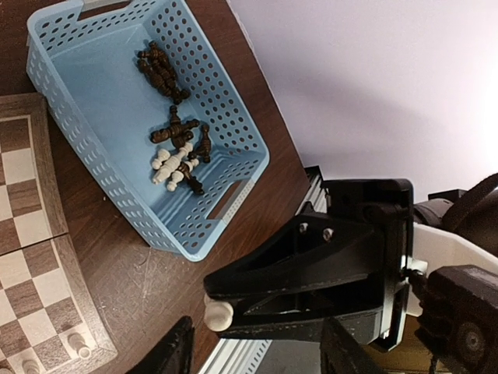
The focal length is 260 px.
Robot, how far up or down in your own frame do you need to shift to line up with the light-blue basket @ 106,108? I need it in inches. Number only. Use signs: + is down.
-2.8

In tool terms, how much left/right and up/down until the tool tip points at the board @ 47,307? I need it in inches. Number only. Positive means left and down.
[+7.7, +3.2]

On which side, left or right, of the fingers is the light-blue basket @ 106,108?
left

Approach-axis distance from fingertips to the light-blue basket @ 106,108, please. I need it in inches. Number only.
8.8

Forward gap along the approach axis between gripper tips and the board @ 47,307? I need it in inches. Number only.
2.0

